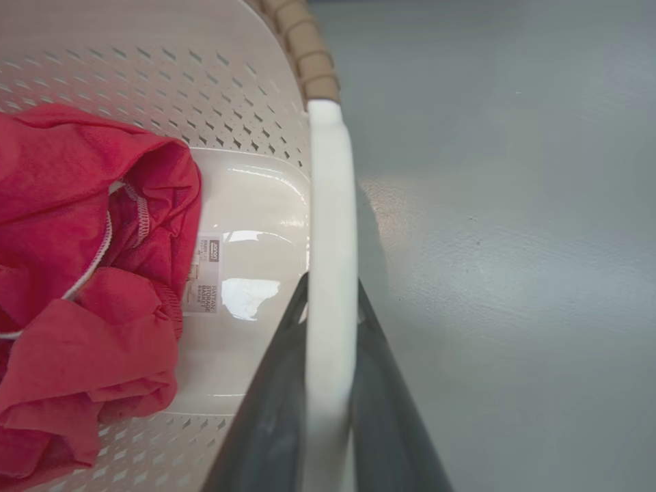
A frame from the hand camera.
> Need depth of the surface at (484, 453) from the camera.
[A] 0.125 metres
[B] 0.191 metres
B
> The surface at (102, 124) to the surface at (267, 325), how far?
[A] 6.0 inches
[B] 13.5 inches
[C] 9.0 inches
A
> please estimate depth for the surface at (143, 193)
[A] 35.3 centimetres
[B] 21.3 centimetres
B
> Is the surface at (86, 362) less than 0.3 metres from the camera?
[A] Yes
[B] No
A
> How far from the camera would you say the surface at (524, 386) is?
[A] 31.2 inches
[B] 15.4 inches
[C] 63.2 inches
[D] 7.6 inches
D
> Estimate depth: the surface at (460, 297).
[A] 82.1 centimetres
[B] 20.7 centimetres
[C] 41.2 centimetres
B
